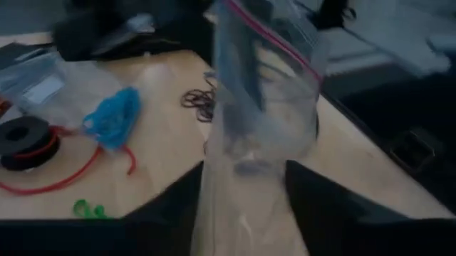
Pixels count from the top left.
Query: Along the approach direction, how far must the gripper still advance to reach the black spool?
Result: 17.1 centimeters
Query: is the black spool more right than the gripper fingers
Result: no
